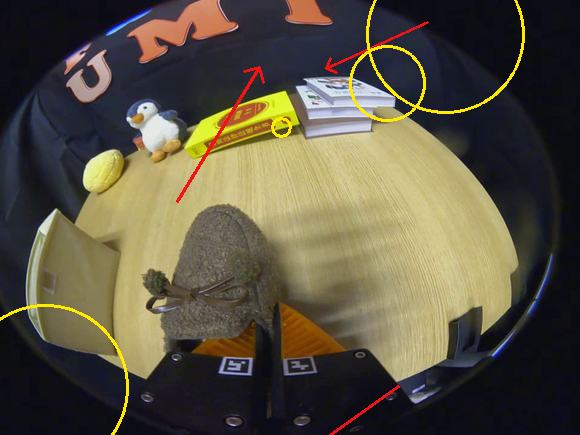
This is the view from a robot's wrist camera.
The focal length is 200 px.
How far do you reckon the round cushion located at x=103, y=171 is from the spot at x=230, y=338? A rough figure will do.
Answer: 27 in
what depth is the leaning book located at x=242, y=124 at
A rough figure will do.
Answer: 15 in
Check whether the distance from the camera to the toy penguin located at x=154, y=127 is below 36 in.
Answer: yes
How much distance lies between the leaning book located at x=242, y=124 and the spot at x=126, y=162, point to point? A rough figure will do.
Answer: 21 in
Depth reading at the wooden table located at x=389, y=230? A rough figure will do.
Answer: 10 in
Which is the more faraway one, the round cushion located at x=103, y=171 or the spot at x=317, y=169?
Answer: the round cushion located at x=103, y=171
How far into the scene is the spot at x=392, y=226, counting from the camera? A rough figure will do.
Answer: 10 in
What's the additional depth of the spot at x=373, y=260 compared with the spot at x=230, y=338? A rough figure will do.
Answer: 5 in
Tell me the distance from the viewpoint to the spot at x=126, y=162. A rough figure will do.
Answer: 21 in
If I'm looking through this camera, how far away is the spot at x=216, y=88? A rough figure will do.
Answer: 20 in
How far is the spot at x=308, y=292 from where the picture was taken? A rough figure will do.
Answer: 8 in
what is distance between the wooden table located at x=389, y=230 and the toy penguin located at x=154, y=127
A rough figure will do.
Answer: 24 in
